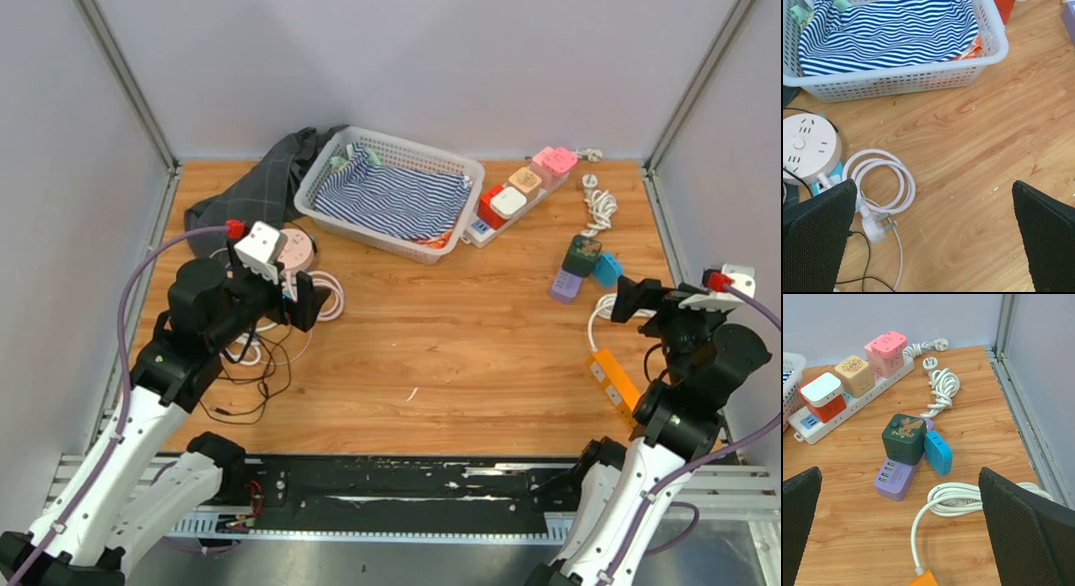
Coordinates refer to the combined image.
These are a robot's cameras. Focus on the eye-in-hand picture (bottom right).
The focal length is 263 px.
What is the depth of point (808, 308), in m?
0.580
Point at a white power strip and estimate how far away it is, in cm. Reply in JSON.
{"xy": [855, 403], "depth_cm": 54.1}
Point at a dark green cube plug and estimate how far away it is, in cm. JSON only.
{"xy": [903, 438], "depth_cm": 39.0}
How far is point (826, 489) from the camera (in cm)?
45.6
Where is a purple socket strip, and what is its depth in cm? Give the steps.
Location: (892, 479)
Opposite edges: (882, 464), (912, 479)
Size in the image = sqrt((912 - 882)**2 + (479 - 464)**2) = 34 px
Actual size ~ 5.6 cm
Depth = focal length * actual size / size in the image = 263 * 5.6 / 34 = 43.3 cm
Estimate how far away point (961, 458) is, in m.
0.466
